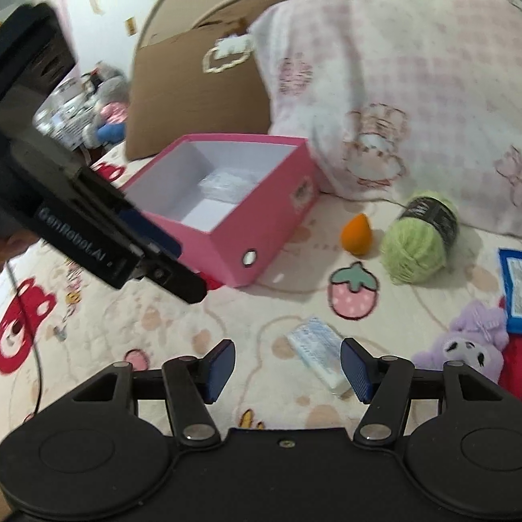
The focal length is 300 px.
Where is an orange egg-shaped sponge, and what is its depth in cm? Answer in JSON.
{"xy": [356, 236], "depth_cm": 32.4}
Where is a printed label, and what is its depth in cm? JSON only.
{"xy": [521, 307], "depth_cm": 22.4}
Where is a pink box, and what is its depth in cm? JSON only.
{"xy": [229, 241], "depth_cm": 29.7}
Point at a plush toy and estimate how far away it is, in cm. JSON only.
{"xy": [477, 337], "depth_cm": 21.6}
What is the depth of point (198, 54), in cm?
48.8
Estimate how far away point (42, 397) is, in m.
0.298
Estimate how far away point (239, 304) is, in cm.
33.7
